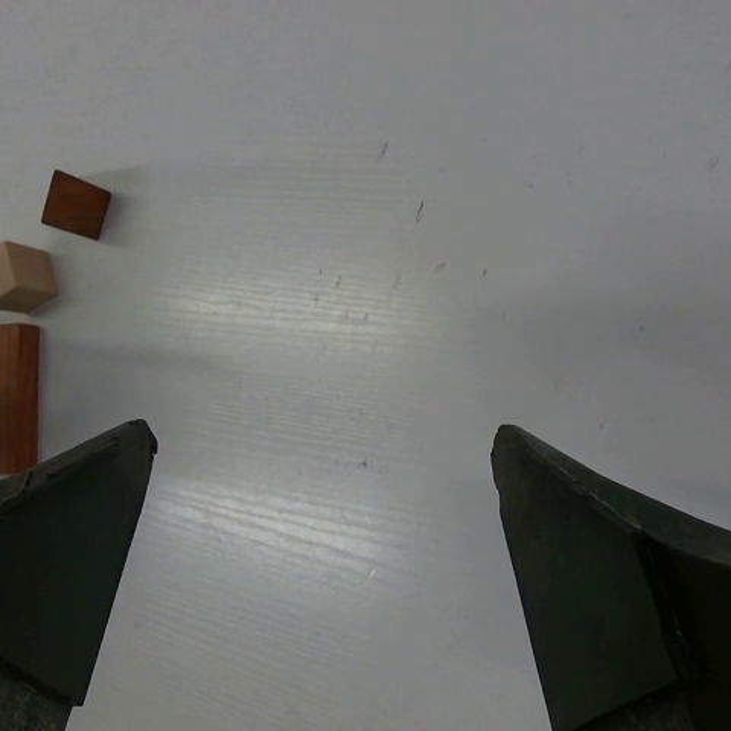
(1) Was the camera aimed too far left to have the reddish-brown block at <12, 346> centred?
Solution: no
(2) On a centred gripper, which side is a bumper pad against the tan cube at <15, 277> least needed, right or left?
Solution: right
